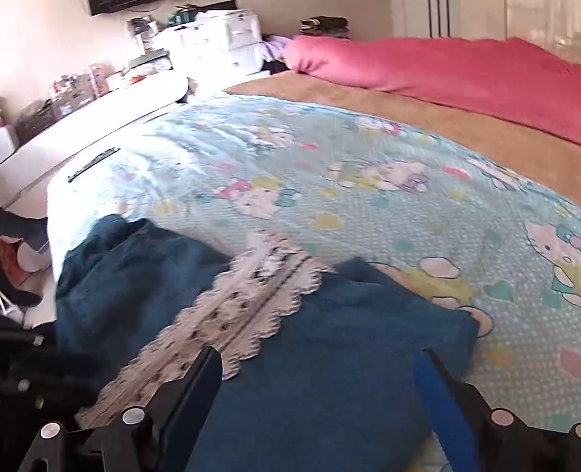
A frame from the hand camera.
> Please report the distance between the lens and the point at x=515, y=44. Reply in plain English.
The range from the camera to the point at x=515, y=44 is 73.2 cm.
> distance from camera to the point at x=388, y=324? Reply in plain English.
The distance from the camera to the point at x=388, y=324 is 18.9 cm.
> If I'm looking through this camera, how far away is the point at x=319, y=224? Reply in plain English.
The depth at the point at x=319, y=224 is 31.5 cm.
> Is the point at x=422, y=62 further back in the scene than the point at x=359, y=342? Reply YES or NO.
YES
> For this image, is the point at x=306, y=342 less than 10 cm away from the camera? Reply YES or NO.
NO
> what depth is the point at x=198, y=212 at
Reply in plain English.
The camera sees the point at x=198, y=212 at a depth of 37.7 cm.
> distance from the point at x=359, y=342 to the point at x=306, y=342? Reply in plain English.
Going straight from the point at x=359, y=342 to the point at x=306, y=342 covers 3.4 cm.
